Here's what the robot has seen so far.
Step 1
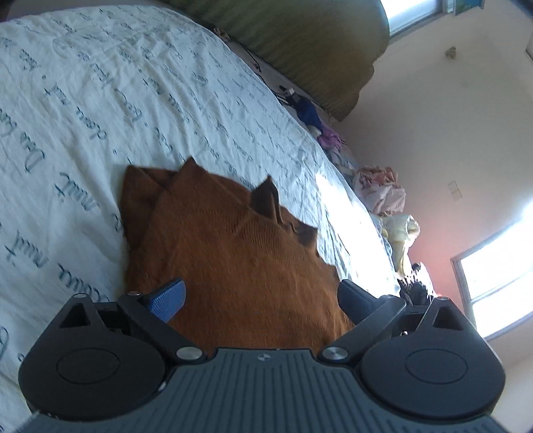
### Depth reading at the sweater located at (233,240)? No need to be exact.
roughly 298 millimetres

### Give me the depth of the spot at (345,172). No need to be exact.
roughly 1328 millimetres

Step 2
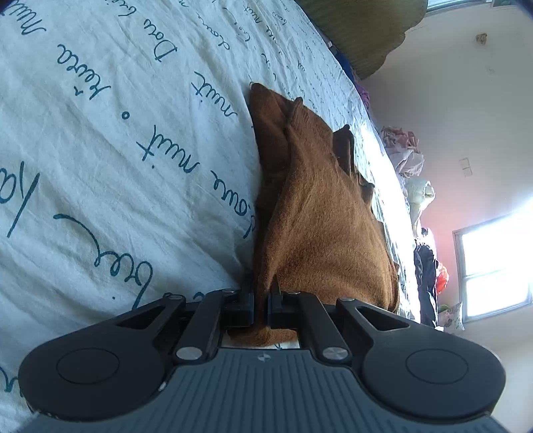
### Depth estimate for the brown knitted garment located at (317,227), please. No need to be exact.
roughly 193 millimetres

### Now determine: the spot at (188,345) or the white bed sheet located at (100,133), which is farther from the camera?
the white bed sheet located at (100,133)

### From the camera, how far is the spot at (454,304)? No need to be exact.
roughly 2025 millimetres

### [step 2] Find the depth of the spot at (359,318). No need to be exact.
roughly 76 millimetres

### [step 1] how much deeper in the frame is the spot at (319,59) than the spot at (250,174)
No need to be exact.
roughly 844 millimetres

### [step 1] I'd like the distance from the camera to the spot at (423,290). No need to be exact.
roughly 1056 millimetres

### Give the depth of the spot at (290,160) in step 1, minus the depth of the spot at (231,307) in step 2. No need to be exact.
476 millimetres

